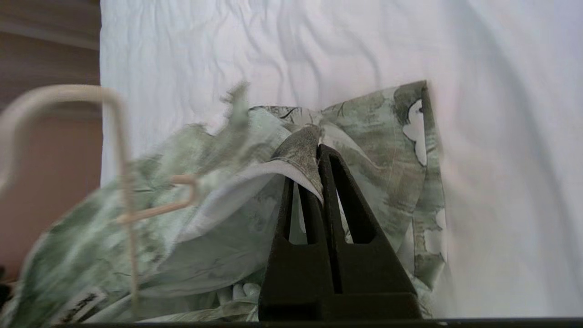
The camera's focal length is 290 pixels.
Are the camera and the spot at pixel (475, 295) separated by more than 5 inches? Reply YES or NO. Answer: YES
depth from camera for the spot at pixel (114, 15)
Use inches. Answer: 27.2 inches
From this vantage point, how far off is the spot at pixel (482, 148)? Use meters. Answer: 0.209 meters
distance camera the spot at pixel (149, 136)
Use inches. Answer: 22.1 inches
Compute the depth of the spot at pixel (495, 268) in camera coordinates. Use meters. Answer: 0.204 meters
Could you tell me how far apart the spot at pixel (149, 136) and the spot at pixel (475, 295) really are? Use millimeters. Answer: 557 millimeters
